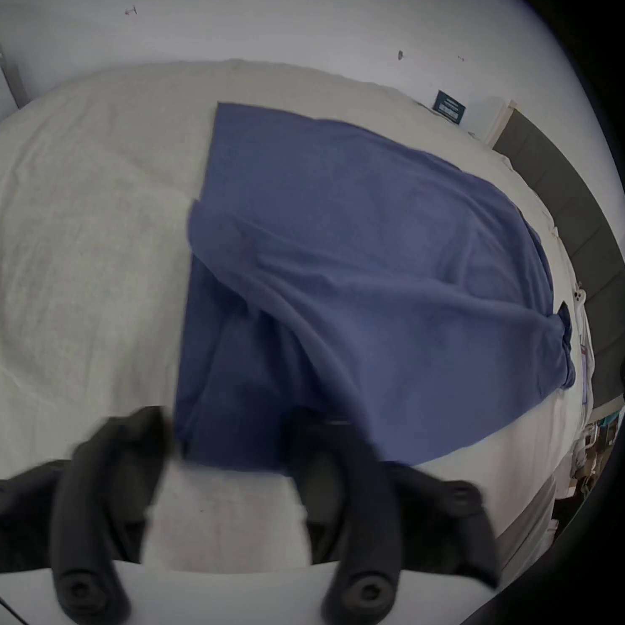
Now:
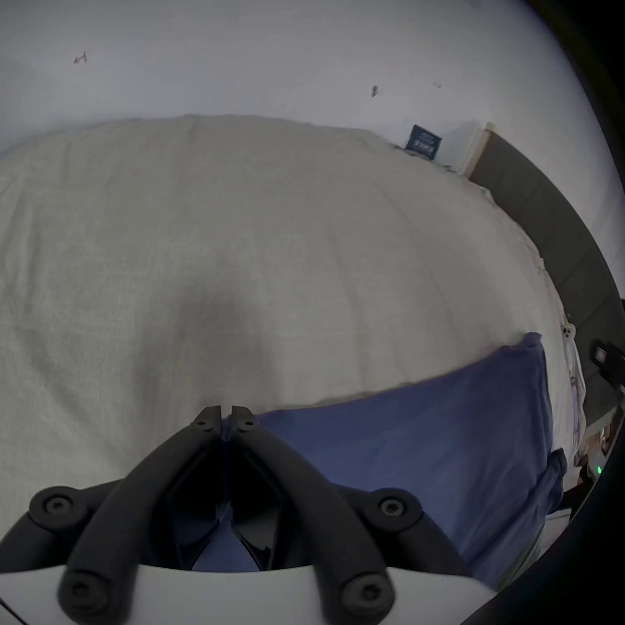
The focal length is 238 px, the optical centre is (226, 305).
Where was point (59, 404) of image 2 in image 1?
[130, 168]
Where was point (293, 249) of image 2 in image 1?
[313, 117]
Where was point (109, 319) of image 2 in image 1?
[179, 130]
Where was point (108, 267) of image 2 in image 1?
[177, 114]
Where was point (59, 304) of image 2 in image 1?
[137, 129]
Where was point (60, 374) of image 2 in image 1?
[135, 154]
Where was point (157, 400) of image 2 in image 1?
[212, 159]
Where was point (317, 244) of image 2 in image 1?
[331, 119]
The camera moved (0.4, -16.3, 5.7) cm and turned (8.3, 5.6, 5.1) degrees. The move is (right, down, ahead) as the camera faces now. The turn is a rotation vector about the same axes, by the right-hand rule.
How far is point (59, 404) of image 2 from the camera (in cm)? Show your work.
Same point in image 1: (130, 168)
Lens distortion: too large to triangulate
Estimated depth ~ 13.6 cm
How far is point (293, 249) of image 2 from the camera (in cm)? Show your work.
Same point in image 1: (313, 117)
Lens distortion: too large to triangulate
Estimated depth ~ 22.2 cm
